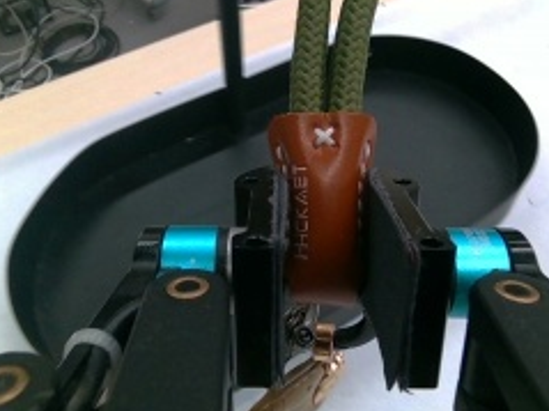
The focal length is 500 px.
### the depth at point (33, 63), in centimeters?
140 centimeters

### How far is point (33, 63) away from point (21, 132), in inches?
48 inches

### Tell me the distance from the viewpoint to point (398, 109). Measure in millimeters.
329 millimeters

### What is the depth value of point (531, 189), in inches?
11 inches

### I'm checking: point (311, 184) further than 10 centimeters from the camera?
no

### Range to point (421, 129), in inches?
13 inches

